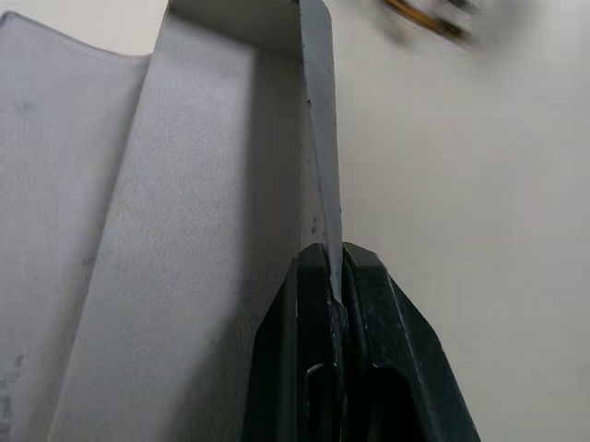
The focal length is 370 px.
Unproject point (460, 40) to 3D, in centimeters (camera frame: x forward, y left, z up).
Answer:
(15.2, -6.9, 7.8)

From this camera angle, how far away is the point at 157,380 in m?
0.082

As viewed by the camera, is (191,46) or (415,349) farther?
(191,46)

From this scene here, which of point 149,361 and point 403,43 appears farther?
point 403,43

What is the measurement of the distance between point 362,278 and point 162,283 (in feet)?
0.169

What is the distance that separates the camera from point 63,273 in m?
0.091

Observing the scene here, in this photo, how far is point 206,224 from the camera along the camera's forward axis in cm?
10.4

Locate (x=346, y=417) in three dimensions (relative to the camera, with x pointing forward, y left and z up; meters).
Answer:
(0.064, -0.009, -0.035)

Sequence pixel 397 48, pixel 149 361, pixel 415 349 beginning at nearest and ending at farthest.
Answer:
pixel 415 349
pixel 149 361
pixel 397 48

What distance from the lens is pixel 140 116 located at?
0.120 meters

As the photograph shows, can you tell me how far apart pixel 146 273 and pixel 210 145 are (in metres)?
0.048

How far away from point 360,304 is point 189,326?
45mm

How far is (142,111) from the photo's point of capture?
4.76 inches

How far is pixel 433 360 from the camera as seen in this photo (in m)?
0.060

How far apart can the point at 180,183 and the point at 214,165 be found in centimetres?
1.3

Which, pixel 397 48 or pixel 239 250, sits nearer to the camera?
pixel 239 250

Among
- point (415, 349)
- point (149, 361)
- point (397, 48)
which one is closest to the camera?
point (415, 349)

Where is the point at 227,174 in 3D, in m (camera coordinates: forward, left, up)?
(0.114, 0.022, 0.015)

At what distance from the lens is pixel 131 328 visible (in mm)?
85

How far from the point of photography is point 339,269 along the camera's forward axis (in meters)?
0.079

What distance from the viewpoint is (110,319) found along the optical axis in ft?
0.280
